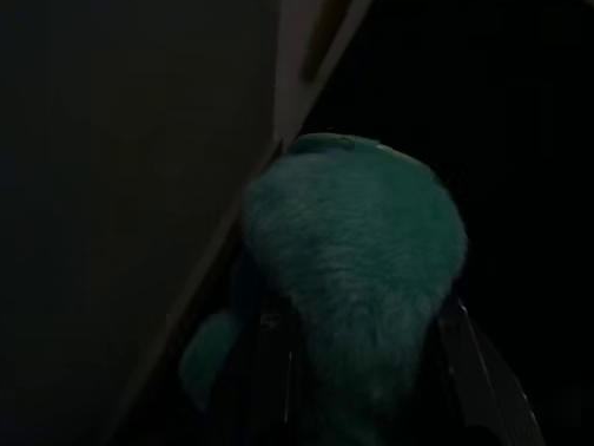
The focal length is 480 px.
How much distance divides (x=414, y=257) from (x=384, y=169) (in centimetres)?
2.4

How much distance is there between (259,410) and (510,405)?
0.124 ft

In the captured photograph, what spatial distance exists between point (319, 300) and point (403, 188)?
30mm

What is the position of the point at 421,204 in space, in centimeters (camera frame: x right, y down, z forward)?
(2.5, -0.4, 9.5)

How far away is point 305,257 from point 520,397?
1.64 inches

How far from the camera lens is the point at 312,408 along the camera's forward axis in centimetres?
8.5

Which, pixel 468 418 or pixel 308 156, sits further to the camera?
pixel 308 156

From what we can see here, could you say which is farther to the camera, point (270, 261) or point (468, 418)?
point (270, 261)

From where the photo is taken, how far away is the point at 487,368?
0.250ft

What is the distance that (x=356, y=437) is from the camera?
8.5 centimetres

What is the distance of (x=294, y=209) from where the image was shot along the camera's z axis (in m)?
0.094

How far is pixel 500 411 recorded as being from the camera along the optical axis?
0.229ft

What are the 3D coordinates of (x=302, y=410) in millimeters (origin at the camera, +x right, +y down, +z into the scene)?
(1, 31, 81)

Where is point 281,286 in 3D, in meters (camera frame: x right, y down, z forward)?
(-0.003, 0.012, 0.090)

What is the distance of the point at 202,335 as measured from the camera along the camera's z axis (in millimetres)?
117

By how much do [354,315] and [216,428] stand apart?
0.091 feet

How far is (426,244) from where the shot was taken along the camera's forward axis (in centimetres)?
8.8

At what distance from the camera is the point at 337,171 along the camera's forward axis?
0.099 m

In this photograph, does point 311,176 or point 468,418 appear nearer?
point 468,418

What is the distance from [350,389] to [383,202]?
35 millimetres

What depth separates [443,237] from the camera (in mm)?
92
